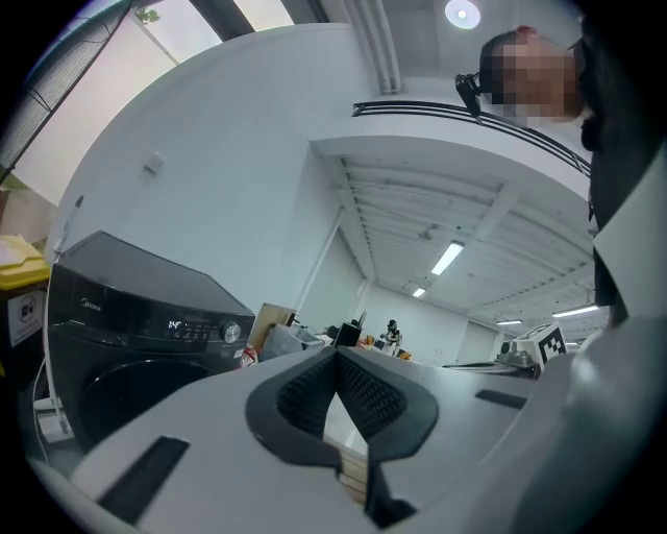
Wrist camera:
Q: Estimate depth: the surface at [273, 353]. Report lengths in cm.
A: 159.2 centimetres.
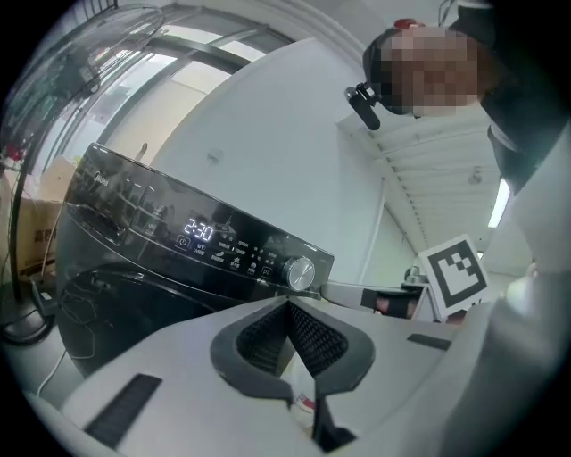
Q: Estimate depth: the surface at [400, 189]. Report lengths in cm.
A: 203.6 centimetres.
